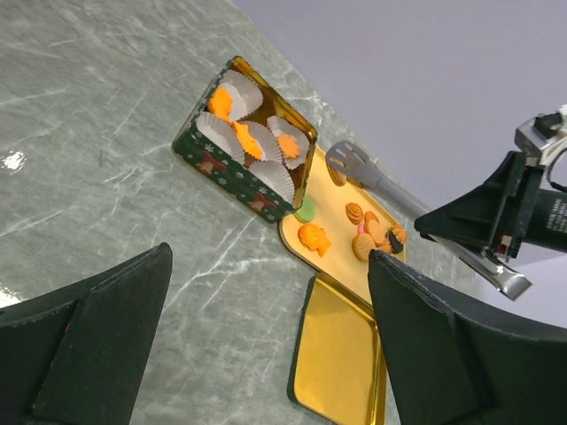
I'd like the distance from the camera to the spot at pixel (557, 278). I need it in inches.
34.3 inches.
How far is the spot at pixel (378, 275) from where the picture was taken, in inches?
5.2 inches.
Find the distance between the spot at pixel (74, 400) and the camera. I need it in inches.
3.2 inches.
